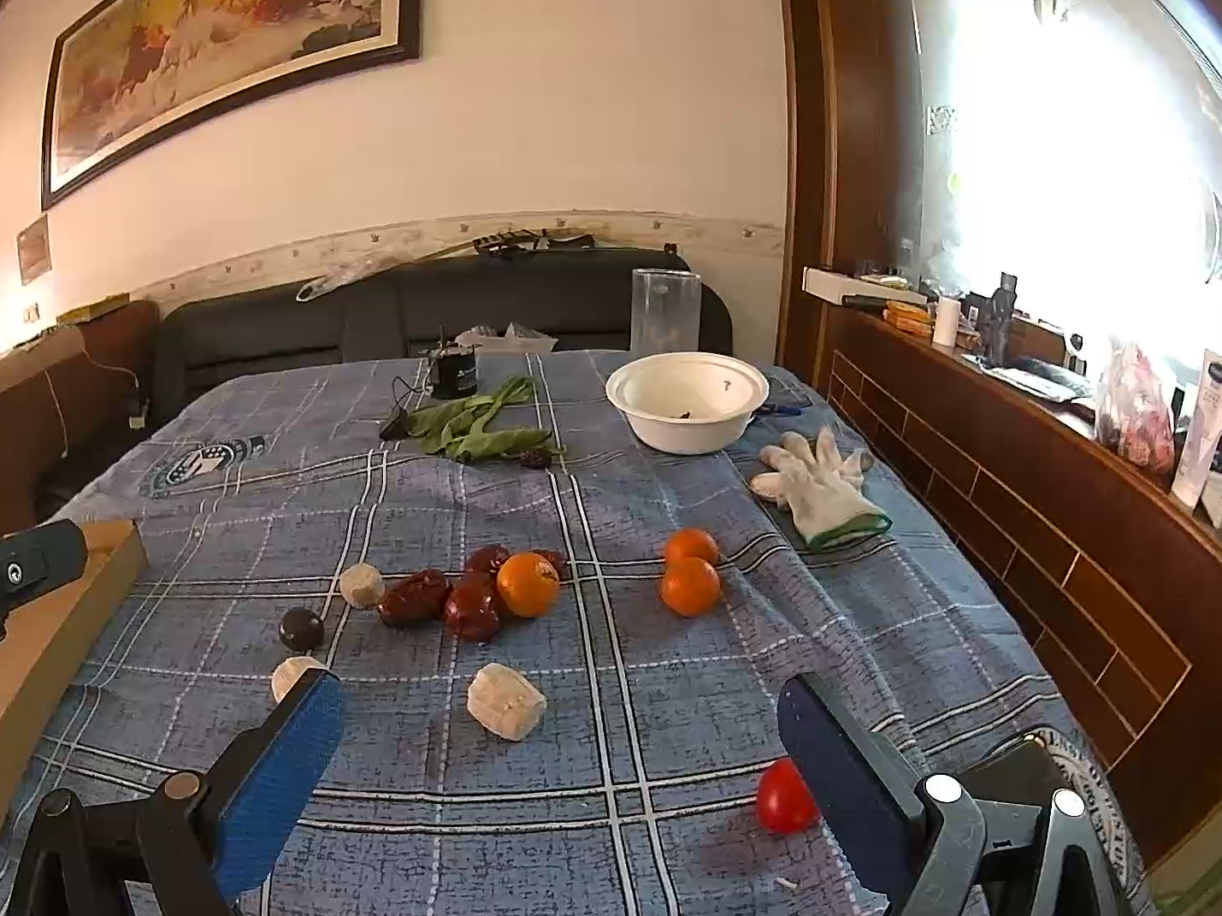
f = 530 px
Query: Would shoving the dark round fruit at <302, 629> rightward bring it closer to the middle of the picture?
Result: Yes.
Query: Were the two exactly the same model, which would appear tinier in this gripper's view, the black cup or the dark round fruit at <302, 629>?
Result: The black cup.
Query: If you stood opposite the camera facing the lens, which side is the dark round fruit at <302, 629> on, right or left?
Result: Right.
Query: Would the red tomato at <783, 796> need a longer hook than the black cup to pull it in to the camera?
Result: No.
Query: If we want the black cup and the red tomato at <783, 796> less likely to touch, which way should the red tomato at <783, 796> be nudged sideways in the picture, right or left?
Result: Right.
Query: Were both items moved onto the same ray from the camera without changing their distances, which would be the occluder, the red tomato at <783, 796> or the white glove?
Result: The red tomato.
